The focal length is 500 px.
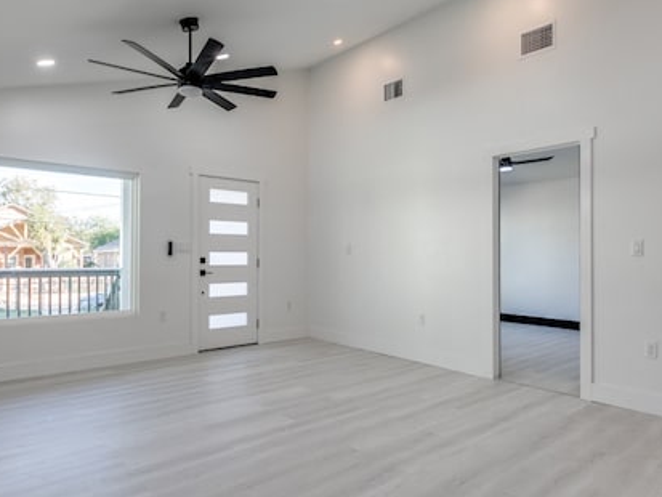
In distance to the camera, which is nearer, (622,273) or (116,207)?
(622,273)

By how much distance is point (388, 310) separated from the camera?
614 cm

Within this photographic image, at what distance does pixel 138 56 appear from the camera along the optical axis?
4595 mm

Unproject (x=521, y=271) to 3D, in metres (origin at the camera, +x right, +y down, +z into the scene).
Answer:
(3.34, 0.40, 9.03)

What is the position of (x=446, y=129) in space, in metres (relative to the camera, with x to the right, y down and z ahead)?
(1.24, -1.30, 5.51)

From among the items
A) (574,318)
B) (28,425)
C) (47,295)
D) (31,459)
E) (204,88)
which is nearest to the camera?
(31,459)

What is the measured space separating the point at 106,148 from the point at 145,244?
1154 millimetres

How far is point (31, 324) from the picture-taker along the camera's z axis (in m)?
5.03

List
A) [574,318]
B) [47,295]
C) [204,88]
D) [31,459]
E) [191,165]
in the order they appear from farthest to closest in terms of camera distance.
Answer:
[574,318], [191,165], [47,295], [204,88], [31,459]

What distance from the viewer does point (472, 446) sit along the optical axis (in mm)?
3311

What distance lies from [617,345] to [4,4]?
506 cm

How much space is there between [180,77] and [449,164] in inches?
114

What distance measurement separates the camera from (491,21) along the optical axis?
508 centimetres

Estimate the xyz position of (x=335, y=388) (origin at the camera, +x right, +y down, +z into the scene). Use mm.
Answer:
(37, 1273, 4612)

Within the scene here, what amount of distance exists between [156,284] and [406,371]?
9.91 feet

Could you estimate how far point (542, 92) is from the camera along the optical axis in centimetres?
471

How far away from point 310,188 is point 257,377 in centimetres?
322

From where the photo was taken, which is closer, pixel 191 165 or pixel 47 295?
pixel 47 295

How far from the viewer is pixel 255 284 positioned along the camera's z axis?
683 centimetres

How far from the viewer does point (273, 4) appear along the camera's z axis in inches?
171

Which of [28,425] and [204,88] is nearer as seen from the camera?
[28,425]

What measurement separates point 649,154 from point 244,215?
15.0 feet

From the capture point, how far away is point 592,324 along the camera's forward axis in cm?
435
